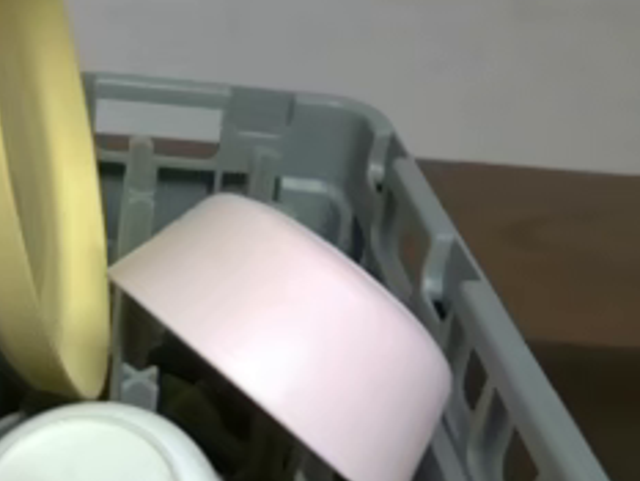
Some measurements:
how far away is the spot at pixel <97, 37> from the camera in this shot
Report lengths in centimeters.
56.9
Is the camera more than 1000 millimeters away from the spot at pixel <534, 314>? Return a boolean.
false
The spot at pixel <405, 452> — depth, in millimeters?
257
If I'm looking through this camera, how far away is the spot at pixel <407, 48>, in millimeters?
615
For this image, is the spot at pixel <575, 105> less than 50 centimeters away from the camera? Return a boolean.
false
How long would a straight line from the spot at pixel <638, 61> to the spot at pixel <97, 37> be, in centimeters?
35.6
